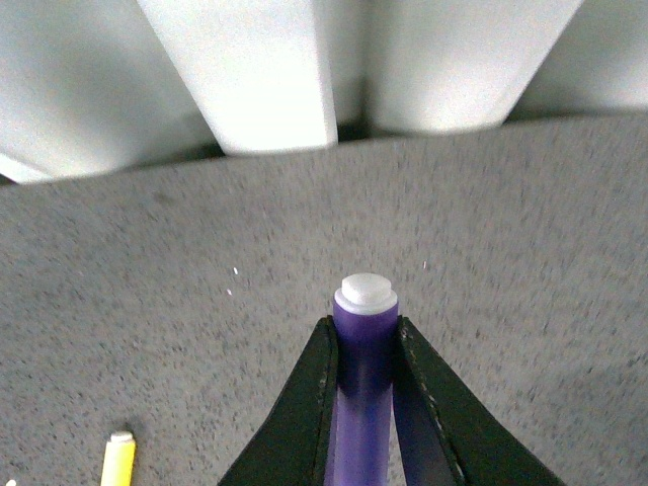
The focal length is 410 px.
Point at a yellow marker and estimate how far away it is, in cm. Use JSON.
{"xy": [119, 448], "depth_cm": 24.0}
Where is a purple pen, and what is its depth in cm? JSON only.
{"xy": [366, 304], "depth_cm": 9.0}
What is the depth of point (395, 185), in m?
0.311
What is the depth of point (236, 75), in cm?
22.9
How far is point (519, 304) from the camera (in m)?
0.275
